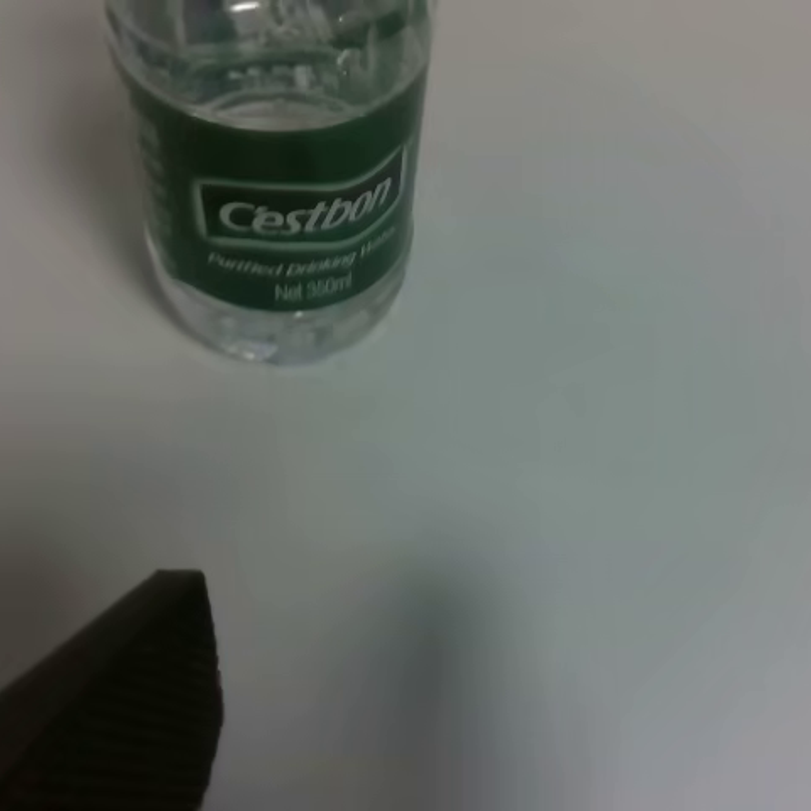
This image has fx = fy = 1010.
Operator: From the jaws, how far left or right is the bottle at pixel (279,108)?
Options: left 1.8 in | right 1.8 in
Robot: left 1.8 in
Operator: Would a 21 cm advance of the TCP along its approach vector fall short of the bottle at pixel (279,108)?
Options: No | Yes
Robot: No
